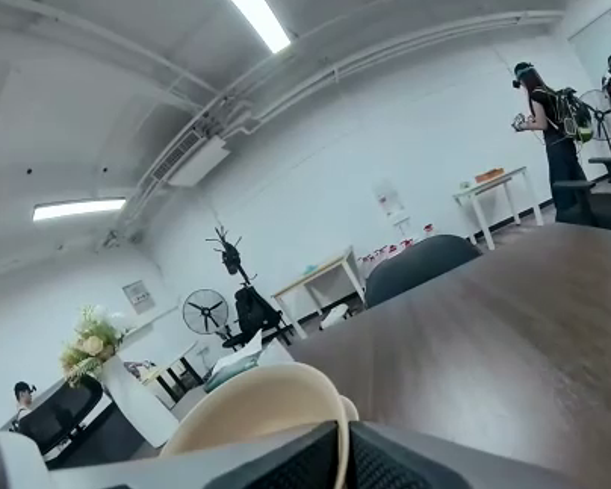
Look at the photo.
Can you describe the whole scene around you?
I'm in a white-walled room with bright ceiling lights and exposed pipes, and the view is strongly tilted. A cream bowl is right at my dark gripper, next to a brown table with a dark chair behind it. Farther back are small white tables, a fan, a coat rack with a black bag, and a person standing with a headset and backpack on.

Let me know whether the point at (217, 286) is farther from the camera than 7.9 metres. Format: JSON
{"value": false}

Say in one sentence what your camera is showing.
A tilted wide-angle view shows a cream bowl at the gripper beside a brown table, in a white-walled room with people in the background.

Identify the one closer to the camera: the point at (198, 200) or the held bowl seen at (250, 418). Format: JSON
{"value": "held bowl seen at (250, 418)"}

Which object has the greater depth, the point at (428, 389) or the point at (142, 395)? Format: JSON
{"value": "point at (142, 395)"}

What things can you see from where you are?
I can see a cream bowl, a brown table, chairs, a vase of flowers, a standing fan, a coat rack, side tables and people wearing headsets.

